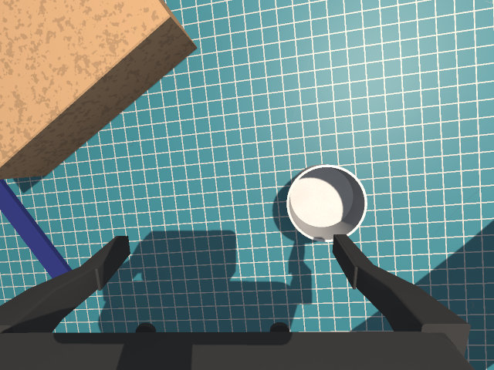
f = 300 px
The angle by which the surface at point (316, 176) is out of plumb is 90°.
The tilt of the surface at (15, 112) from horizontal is 0°.
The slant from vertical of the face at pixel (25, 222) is 88°.
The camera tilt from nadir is 10°.
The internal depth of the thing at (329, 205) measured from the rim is 2.8 cm.
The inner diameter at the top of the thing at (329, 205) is 4.2 cm.
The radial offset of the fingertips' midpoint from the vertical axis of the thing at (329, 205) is 5.1 cm.
